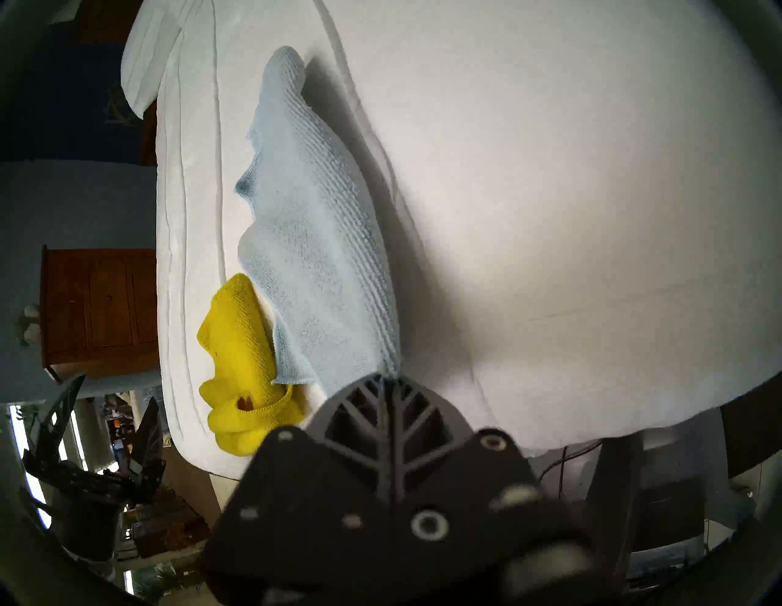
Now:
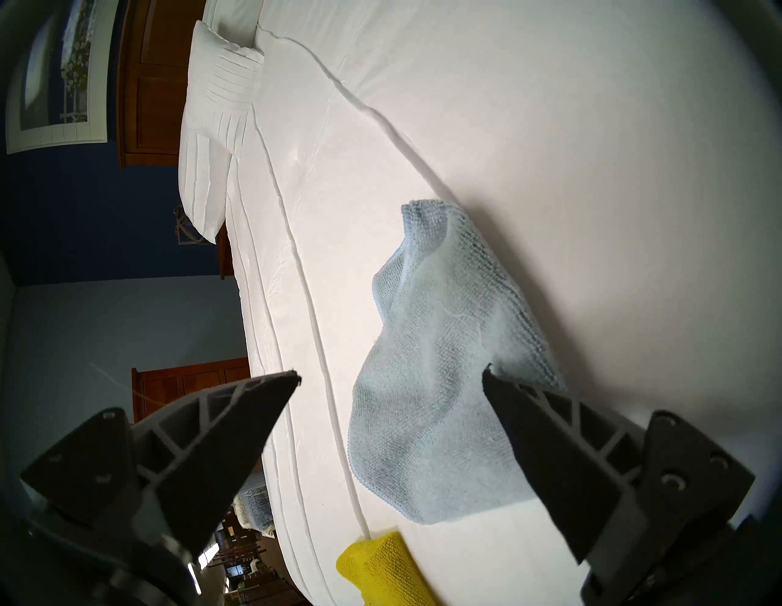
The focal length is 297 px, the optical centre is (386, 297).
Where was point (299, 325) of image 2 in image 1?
[206, 158]
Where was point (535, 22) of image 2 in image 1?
out of view
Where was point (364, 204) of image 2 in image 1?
[276, 34]
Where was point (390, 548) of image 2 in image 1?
[237, 280]
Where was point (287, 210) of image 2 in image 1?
[218, 63]
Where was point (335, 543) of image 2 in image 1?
hidden
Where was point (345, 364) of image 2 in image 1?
[234, 164]
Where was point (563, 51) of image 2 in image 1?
out of view
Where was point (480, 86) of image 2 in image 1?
out of view
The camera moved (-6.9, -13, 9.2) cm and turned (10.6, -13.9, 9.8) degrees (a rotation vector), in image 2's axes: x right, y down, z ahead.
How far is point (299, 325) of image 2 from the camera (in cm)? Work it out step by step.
Same point in image 1: (206, 158)
Lens distortion: too large to triangulate
Depth by eye ≈ 43.5 cm
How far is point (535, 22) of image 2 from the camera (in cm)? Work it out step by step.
Same point in image 1: out of view, so can't triangulate
Depth by eye ≈ 11.6 cm
